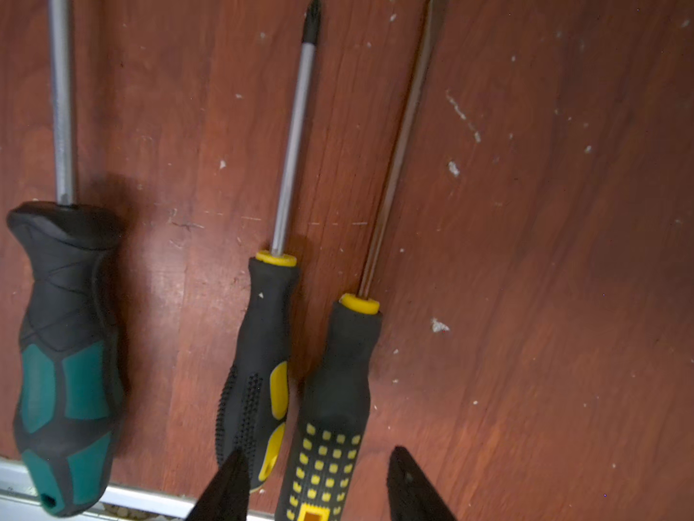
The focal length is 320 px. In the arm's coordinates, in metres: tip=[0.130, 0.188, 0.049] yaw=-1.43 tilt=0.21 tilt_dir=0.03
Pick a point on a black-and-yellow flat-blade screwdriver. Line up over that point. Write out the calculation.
Black-and-yellow flat-blade screwdriver: at (335, 402)
Where the gripper would land: (325, 426)
Gap right in the picture ≈ 0.003 m
Gap up in the picture ≈ 0.008 m
Picture right, in the arm's axes = (cos(yaw), sin(yaw)) = (cos(-1.43), sin(-1.43)) = (0.140, -0.990)
Picture up, in the arm's axes = (-sin(yaw), cos(yaw)) = (0.990, 0.140)
Move = gap right × picture right + gap up × picture up = 0.003 × (0.140, -0.990) + 0.008 × (0.990, 0.140) = (0.008, -0.002) m
Target = tip + move = (0.130, 0.188) + (0.008, -0.002) = (0.138, 0.186) m
Length of the move = √(0.008² + (-0.002)²) = 0.008 m
Lined up already (within 0.02 m)? 0.008 < 0.02, so yes
